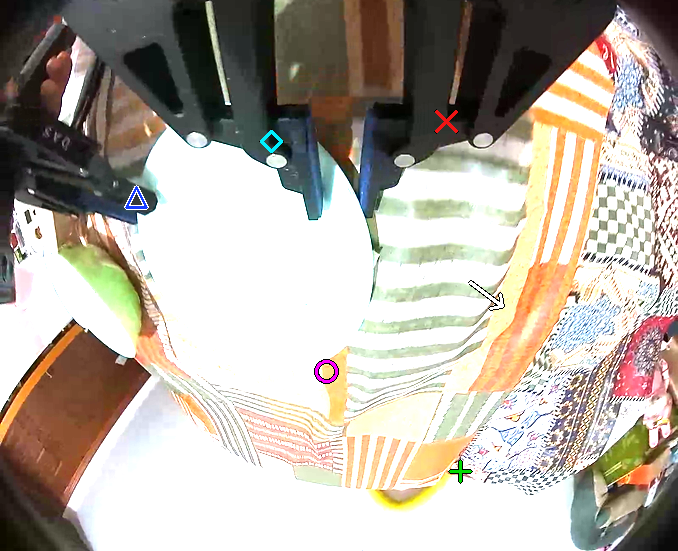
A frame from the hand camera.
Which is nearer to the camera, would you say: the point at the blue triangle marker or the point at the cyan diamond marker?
the point at the cyan diamond marker
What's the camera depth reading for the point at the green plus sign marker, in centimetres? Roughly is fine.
46 centimetres
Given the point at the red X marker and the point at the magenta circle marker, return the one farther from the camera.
the point at the magenta circle marker
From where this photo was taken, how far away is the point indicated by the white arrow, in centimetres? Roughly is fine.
18 centimetres
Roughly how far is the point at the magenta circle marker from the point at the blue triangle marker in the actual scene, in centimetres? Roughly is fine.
19 centimetres
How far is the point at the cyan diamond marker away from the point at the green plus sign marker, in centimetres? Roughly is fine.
73 centimetres
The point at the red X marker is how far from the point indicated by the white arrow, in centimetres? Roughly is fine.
18 centimetres
